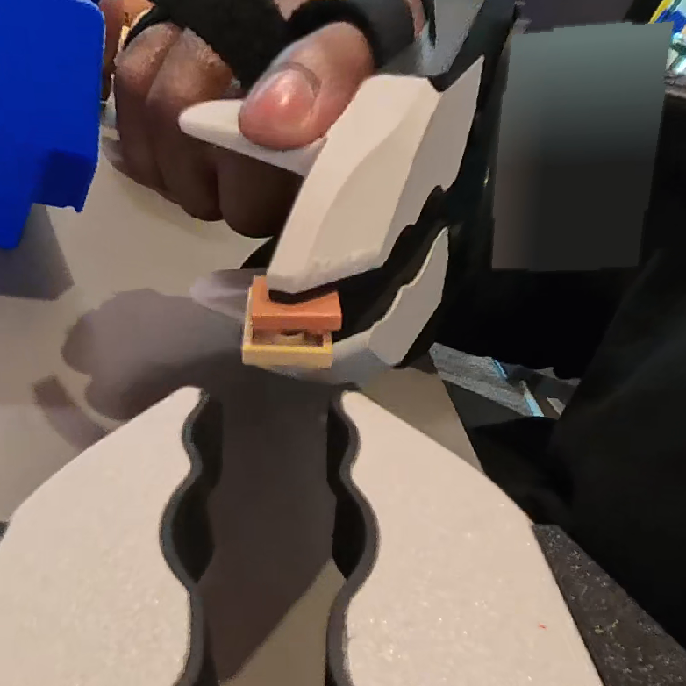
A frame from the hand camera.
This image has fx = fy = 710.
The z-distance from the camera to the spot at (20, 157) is 26.0 centimetres.
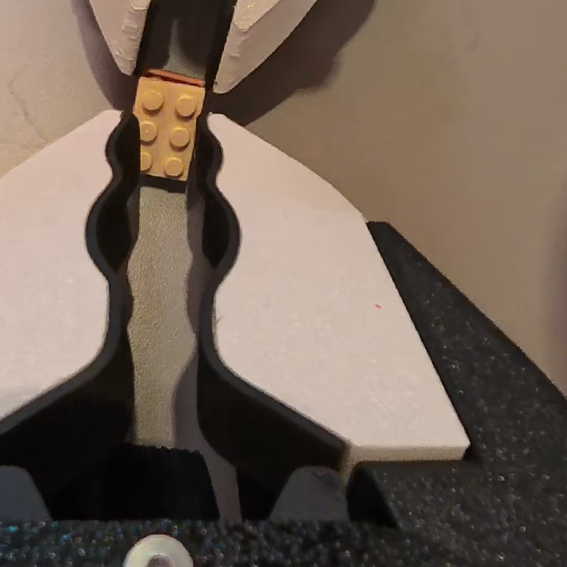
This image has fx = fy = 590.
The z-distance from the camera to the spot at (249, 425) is 7.3 centimetres.
